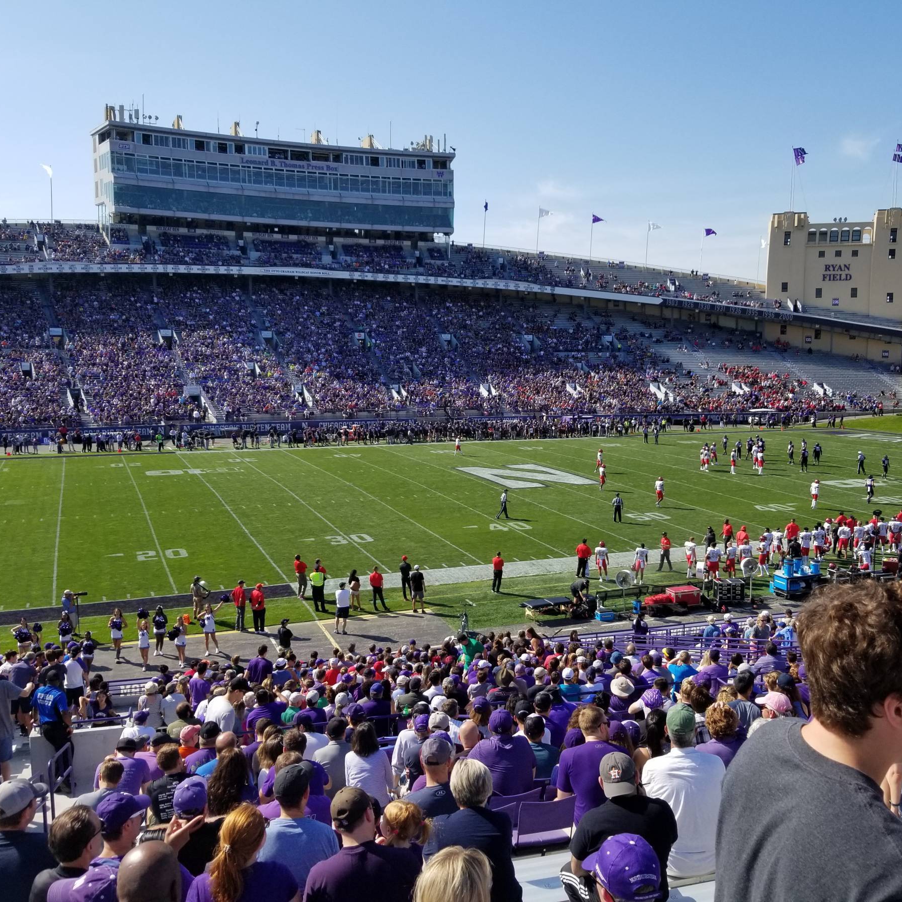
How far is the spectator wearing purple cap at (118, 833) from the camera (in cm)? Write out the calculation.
Edge pixels: (117, 791), (117, 866)
Actual span: about 36.0 cm
Span in pixels = 866 - 791 = 75 px
Focal length: about 880 px
Depth = focal length * actual span / span in pixels = 880 * 36.0 / 75 = 422.4 cm
